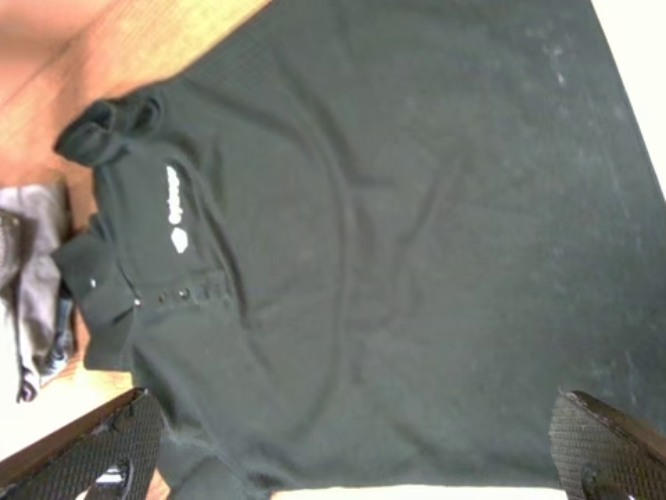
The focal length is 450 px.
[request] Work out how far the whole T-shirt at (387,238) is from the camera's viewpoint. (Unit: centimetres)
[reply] 35.4 cm
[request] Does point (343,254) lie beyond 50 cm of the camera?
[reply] No
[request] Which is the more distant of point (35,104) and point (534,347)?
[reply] Point (35,104)
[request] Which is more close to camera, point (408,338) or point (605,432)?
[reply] Point (605,432)
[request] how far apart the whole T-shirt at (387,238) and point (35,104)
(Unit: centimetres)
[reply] 56.1 cm
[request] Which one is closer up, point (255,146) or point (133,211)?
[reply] Point (255,146)
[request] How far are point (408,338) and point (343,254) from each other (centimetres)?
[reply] 8.7 cm
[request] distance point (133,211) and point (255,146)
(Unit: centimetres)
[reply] 20.0 cm
